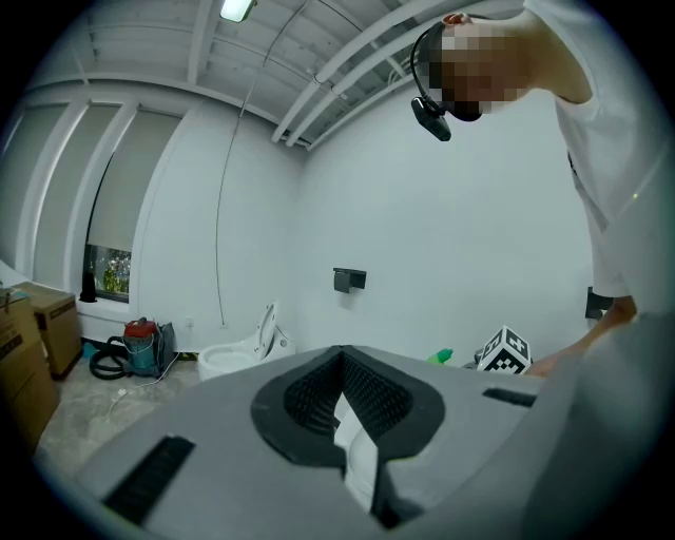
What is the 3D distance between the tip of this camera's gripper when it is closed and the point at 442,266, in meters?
0.640

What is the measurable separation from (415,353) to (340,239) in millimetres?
823

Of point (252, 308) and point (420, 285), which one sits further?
point (252, 308)

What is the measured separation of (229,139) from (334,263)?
5.885ft

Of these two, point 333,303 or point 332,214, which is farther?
point 332,214

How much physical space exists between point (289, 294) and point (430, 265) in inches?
52.74

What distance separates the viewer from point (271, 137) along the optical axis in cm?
154.1

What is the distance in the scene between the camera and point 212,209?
1.257m

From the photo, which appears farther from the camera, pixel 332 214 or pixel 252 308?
pixel 252 308

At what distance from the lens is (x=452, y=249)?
1.847 ft

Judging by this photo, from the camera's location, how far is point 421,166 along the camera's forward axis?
699mm

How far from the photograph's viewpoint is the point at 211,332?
4.167 ft

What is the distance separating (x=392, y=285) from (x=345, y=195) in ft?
2.490

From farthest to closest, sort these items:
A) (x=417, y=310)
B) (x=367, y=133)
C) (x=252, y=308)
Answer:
(x=252, y=308) → (x=367, y=133) → (x=417, y=310)

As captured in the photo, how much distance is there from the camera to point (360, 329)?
0.860 m

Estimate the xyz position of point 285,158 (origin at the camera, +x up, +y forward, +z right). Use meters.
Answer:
(1.330, 1.684, -0.651)

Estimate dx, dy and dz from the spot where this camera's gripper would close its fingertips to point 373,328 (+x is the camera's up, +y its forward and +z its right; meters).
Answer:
(-0.272, 0.683, 0.179)

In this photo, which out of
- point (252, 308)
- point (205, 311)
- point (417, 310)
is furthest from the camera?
point (252, 308)

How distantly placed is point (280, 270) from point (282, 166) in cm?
125.6

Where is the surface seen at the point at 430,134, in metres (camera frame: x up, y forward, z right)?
(0.738, 0.658, 0.515)

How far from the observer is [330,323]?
105.0cm

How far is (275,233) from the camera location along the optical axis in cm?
167.5

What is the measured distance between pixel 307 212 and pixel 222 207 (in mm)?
868

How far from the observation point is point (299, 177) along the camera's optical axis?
1812 mm

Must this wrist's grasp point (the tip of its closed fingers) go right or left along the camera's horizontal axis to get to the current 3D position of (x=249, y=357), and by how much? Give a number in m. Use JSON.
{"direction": "left", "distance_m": 0.675}

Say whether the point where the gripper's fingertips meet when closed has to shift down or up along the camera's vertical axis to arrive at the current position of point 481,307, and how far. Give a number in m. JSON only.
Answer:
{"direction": "down", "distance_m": 0.095}

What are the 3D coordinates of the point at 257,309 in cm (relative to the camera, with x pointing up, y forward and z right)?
(-46.2, 157.2, -86.3)
